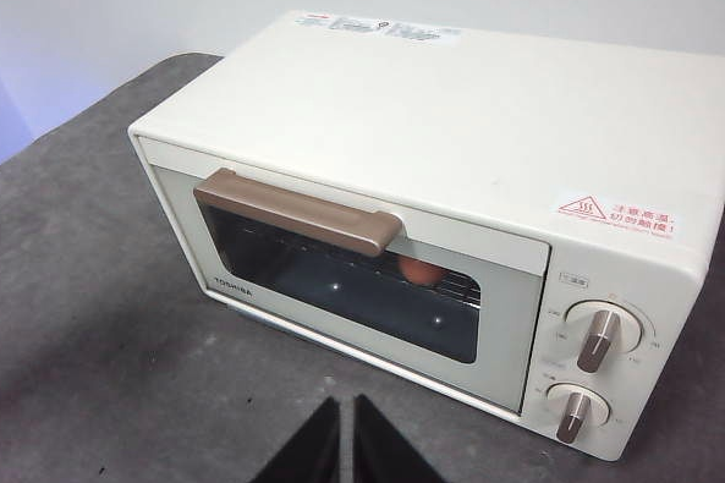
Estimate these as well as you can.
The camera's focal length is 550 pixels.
How far must I push the gripper forward so the fingertips line up with the tan handle?
0.213 m.
Could you work out how far sideways the hand must move to line up with the oven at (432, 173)?
0.049 m right.
am I lined up on the tan handle to within 0.05 m
Return a boolean.
True
Teleop check — nudging the hand 0.4 m forward, would it still be short of the oven? Return a boolean.
False
